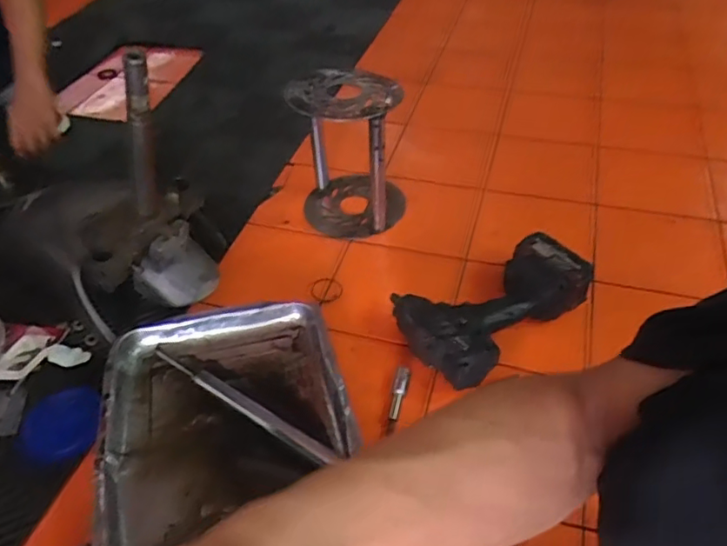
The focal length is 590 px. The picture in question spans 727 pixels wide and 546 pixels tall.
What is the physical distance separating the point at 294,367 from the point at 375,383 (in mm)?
116

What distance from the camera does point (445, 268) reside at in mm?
977

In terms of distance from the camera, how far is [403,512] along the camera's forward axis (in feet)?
0.890

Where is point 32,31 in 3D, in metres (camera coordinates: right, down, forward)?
(-0.606, -0.442, 1.075)

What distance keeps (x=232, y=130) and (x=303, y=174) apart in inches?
9.28

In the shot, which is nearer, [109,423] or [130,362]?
[109,423]

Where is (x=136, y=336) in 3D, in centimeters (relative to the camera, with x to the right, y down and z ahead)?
(-31.9, 8.9, 82.6)

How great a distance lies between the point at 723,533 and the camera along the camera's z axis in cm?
20.3

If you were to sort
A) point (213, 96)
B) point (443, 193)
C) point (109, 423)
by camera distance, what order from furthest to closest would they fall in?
point (213, 96), point (443, 193), point (109, 423)

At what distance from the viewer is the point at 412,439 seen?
0.302 metres

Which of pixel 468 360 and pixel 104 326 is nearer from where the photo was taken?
pixel 468 360

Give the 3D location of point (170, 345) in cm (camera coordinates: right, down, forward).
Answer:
(-27.5, 10.3, 83.4)

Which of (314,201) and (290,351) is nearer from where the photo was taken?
(290,351)

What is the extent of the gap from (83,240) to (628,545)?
31.03 inches

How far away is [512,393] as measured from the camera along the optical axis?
1.125ft

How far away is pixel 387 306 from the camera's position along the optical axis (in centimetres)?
91.1

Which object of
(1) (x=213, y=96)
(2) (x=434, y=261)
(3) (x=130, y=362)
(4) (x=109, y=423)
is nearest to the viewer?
(4) (x=109, y=423)

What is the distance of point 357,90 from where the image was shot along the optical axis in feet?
3.144

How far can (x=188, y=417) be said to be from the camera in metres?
0.800

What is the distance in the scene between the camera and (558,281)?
0.847 metres

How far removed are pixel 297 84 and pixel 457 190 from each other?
365mm

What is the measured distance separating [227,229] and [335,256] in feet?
0.749

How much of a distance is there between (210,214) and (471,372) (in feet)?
1.976
